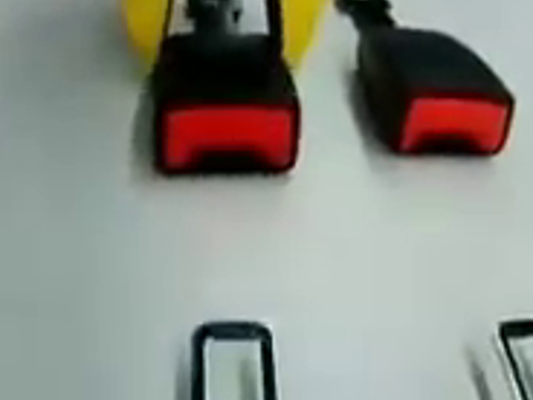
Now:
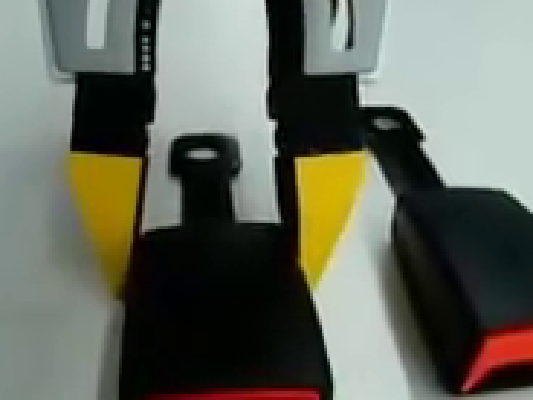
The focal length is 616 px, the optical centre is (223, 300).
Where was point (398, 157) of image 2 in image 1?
[367, 15]
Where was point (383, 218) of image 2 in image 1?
[351, 52]
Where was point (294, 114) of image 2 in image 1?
out of view
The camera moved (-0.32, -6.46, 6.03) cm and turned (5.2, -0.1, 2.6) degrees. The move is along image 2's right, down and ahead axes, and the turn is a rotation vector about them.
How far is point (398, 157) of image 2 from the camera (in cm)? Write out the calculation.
In image 1: (367, 15)
Lens distortion: too large to triangulate
Depth ≈ 24.0 cm
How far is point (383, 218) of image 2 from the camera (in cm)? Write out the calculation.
In image 1: (351, 52)
Lens distortion: too large to triangulate
Depth ≈ 22.5 cm
